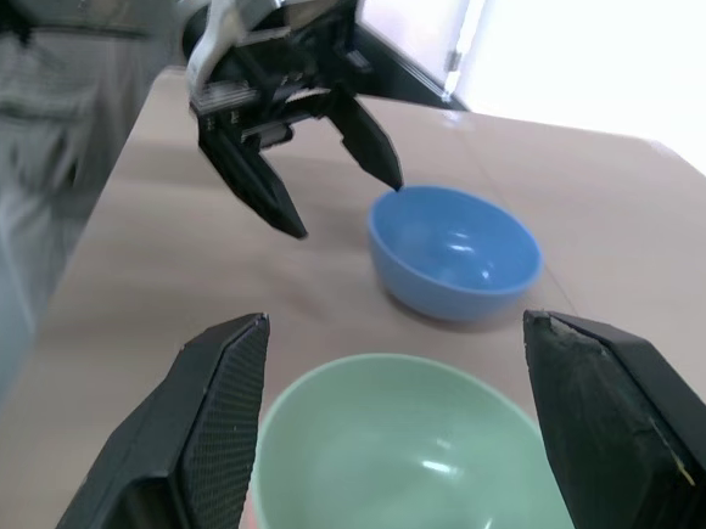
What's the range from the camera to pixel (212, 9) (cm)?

23.4

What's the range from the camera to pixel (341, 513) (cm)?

22.9

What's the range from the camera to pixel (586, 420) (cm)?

7.4

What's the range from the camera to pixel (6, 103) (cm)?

87.2

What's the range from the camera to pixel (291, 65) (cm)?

25.7

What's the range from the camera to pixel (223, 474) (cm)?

7.0

